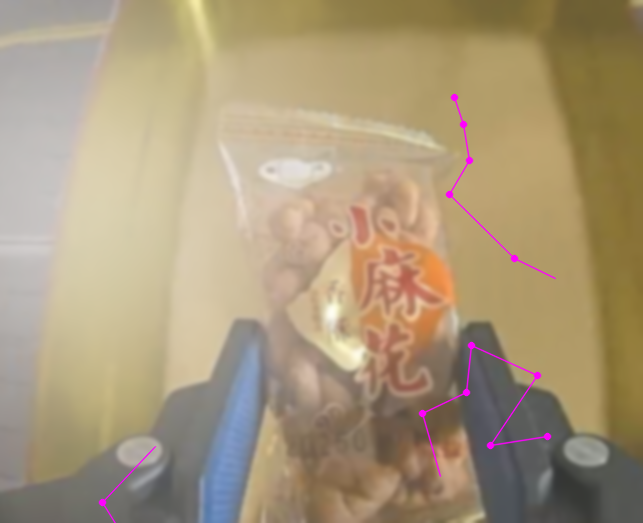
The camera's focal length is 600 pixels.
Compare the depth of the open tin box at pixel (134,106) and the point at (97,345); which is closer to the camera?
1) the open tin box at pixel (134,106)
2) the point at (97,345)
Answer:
2)
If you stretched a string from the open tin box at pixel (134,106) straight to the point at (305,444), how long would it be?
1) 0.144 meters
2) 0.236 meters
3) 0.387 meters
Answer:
1)
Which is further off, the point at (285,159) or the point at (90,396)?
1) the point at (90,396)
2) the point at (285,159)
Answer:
1)
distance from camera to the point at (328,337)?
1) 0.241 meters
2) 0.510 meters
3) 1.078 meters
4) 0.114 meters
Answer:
4)
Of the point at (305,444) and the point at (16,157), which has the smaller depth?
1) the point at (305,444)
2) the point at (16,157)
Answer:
1)
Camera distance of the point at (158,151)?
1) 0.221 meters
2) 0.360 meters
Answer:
1)
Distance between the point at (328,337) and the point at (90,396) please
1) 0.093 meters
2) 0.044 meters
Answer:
1)
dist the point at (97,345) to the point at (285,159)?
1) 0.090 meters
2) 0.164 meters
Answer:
1)
